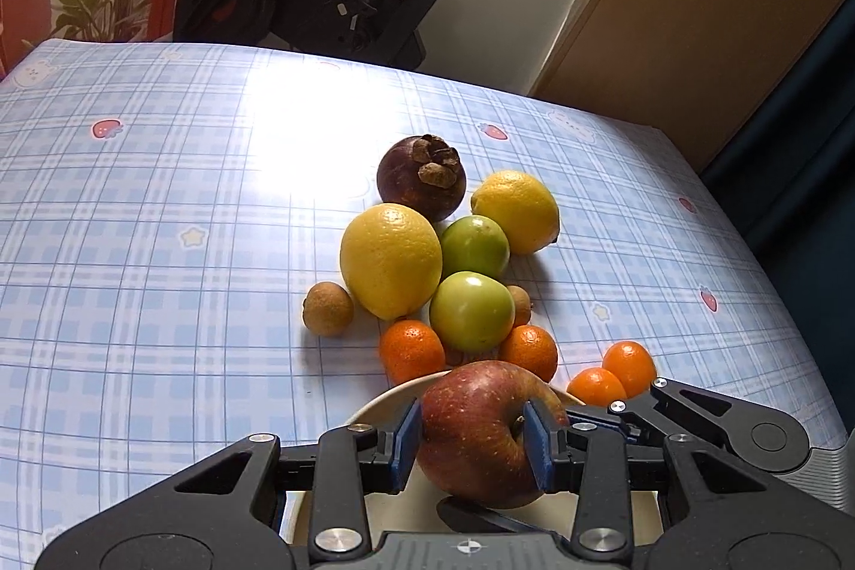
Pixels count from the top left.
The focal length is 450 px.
I'm about to grab the lemon at x=390, y=254. How wide is it? Use a full sentence. A gripper closing on the lemon at x=390, y=254 needs an opening of about 5.3 centimeters.
Tell me how far into the scene the lemon at x=390, y=254 sits, measured from the camera. Use a full sentence. Measured from the camera, the lemon at x=390, y=254 is 21.8 centimeters away.
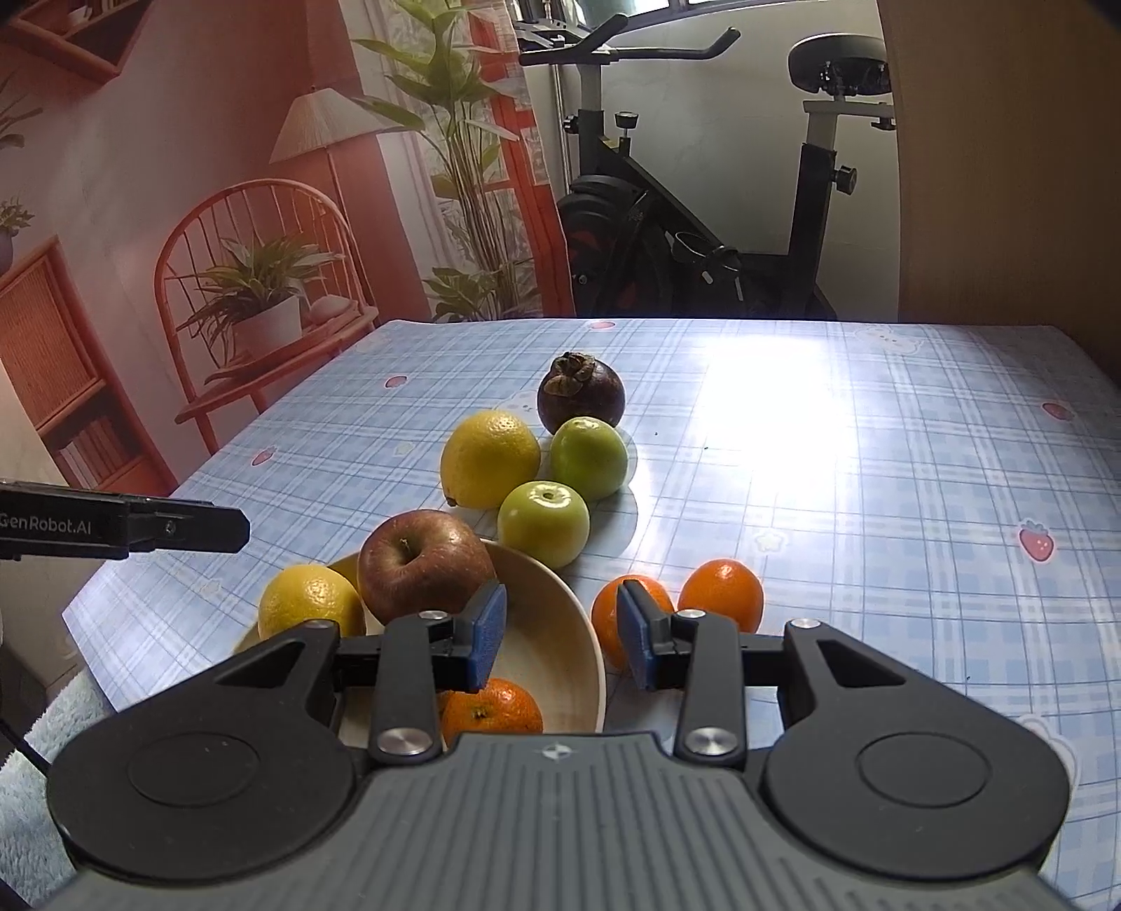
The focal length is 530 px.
I'm about to grab the green apple at x=543, y=517. How wide is it? Use a full sentence. A gripper closing on the green apple at x=543, y=517 needs an opening of about 4.6 centimeters.
Tell me how far into the scene the green apple at x=543, y=517 sits, measured from the camera. Use a full sentence. Measured from the camera, the green apple at x=543, y=517 is 25.4 centimeters away.
